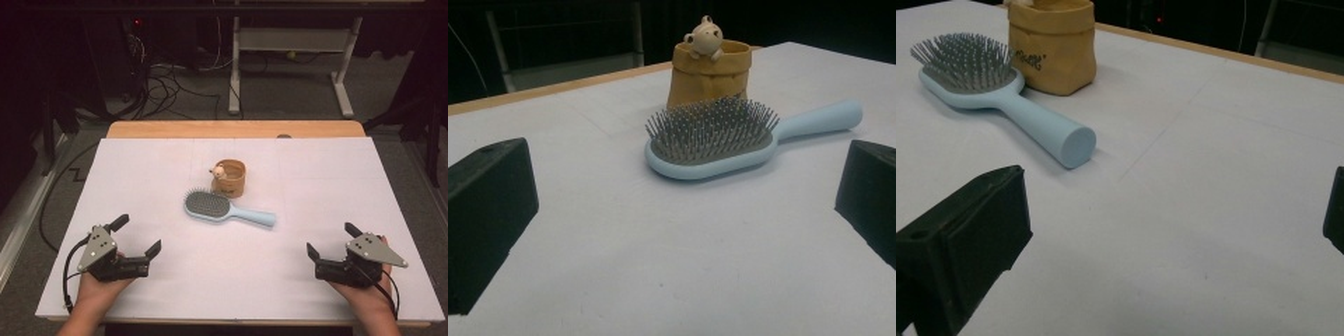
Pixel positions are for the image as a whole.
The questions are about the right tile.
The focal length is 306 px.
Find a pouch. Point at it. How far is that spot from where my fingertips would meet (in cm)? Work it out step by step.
Where the fingertips would meet: at (1174, 185), depth ~ 11.2 cm
Pouch: at (1053, 45), depth ~ 26.5 cm
Forward = object depth - fingertip depth = 26.5 - 11.2 = 15.3 cm
Right of the fingertips ~ -9.3 cm
Down from the fingertips ~ -11.3 cm
Distance = sqrt(forward**2 + right**2 + down**2) = sqrt(15.3**2 + (-9.3)**2 + (-11.3)**2) = 21.2 cm
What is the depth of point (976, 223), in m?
0.066
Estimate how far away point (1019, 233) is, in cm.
8.5
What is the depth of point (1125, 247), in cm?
16.6
